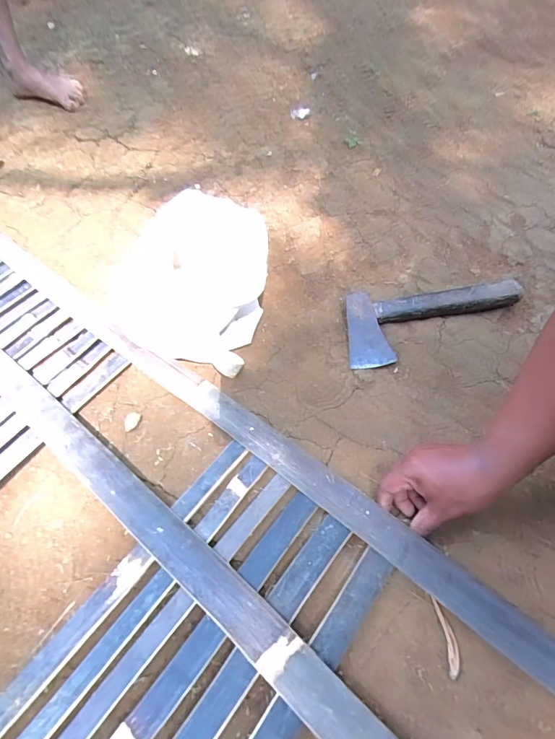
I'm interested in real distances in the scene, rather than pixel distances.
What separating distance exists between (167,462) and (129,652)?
205mm

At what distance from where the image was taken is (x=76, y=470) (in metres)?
0.50

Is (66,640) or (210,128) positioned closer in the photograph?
(66,640)

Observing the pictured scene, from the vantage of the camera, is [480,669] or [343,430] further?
[343,430]

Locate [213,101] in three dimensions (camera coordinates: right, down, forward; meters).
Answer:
(-0.161, -0.678, 1.019)

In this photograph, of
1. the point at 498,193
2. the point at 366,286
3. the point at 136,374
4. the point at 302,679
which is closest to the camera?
the point at 302,679

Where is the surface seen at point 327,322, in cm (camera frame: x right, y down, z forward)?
(7.8, -7.4, 64.0)

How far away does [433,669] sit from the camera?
39.9 cm

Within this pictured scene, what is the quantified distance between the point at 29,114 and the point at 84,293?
72.1 cm

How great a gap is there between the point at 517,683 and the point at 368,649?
14.3cm

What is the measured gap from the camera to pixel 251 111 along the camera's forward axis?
39.36 inches

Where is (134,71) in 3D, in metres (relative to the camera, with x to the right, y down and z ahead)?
(-0.396, -0.828, 1.120)

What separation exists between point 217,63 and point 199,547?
125.6 centimetres

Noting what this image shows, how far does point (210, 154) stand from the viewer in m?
0.91

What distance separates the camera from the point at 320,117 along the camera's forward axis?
953 mm

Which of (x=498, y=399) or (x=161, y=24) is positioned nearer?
(x=498, y=399)

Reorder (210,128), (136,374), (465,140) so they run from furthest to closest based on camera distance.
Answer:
(210,128), (465,140), (136,374)

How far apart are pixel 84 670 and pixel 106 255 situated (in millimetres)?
637

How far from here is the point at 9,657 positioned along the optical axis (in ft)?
1.42

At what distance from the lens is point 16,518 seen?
0.52 m

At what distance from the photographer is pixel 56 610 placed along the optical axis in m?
0.46

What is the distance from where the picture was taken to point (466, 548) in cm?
45.1

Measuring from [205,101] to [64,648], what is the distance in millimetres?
1142
